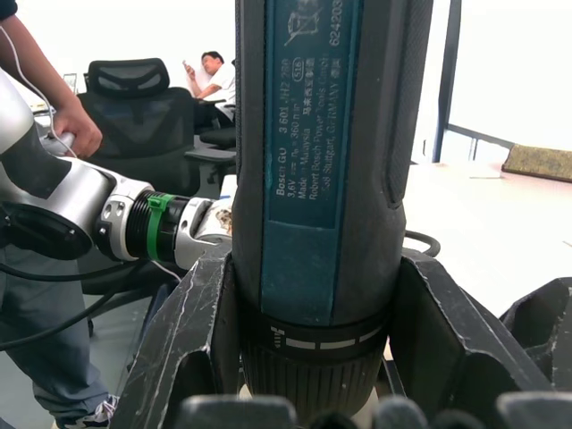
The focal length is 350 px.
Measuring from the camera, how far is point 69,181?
25.5cm

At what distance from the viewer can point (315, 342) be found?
0.241ft

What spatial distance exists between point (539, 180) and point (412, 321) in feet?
2.111

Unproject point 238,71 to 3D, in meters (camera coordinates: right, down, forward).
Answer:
(-0.009, -0.027, 0.065)

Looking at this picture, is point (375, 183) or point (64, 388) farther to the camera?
point (64, 388)

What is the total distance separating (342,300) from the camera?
0.069 metres

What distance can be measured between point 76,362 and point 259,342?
99.6cm

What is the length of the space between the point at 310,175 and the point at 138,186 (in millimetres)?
249

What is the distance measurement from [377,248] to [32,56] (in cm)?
83.4

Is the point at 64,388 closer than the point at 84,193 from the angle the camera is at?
No

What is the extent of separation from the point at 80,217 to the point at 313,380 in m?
0.236

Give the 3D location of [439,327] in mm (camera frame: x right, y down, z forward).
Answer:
(27, 20, 62)

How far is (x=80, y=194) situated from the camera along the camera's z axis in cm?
25.8

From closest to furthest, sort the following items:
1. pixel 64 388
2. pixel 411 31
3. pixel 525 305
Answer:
pixel 411 31, pixel 525 305, pixel 64 388

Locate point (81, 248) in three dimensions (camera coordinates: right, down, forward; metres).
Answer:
(-0.151, 0.024, 0.261)

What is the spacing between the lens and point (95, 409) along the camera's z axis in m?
0.903

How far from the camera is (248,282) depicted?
0.241ft

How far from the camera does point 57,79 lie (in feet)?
2.278

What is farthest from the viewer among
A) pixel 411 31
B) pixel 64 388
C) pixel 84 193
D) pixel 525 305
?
pixel 64 388

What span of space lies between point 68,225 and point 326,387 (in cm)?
23.6

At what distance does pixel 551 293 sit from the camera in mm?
80

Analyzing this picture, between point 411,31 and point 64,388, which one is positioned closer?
point 411,31

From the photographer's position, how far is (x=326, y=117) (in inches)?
2.32
